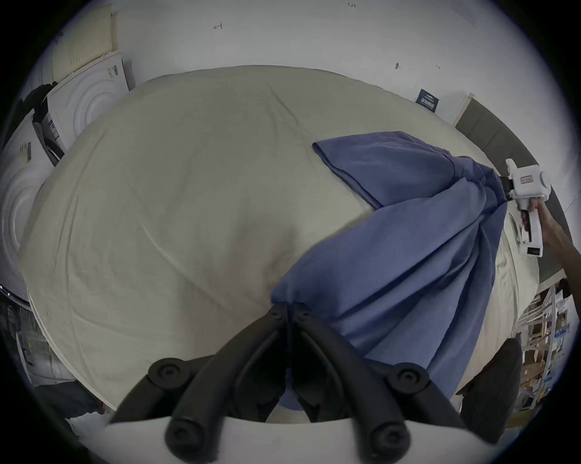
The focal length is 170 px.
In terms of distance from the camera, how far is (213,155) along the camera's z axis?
165 millimetres

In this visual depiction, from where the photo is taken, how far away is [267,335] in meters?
0.073

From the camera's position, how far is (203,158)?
0.162m

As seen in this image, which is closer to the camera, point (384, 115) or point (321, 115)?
point (321, 115)

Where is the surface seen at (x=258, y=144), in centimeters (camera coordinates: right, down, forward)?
(-3.7, -10.2, 18.0)

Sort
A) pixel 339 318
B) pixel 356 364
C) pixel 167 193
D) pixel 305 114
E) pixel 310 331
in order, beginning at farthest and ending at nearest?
pixel 305 114
pixel 167 193
pixel 339 318
pixel 310 331
pixel 356 364

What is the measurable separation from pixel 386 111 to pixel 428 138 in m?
0.136

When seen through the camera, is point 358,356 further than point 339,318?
No

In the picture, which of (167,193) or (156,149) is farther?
(156,149)

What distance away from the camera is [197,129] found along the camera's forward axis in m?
0.192

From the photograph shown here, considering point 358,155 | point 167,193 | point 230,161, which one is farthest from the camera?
point 358,155

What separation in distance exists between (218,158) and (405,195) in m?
0.224

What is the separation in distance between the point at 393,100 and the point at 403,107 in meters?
0.093

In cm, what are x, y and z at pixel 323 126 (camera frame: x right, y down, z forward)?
(4.8, -15.6, 21.9)

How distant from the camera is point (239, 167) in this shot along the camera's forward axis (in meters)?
0.160

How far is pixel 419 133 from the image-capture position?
31.3cm

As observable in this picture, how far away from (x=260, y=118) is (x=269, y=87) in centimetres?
19.7

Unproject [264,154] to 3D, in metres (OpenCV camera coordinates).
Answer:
(-0.028, -0.085, 0.173)

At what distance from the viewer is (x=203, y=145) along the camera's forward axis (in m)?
0.174

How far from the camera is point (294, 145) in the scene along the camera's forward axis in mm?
187

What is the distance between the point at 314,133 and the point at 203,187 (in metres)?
0.158

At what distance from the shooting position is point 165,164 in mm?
155

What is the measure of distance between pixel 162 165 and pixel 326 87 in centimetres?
47.4
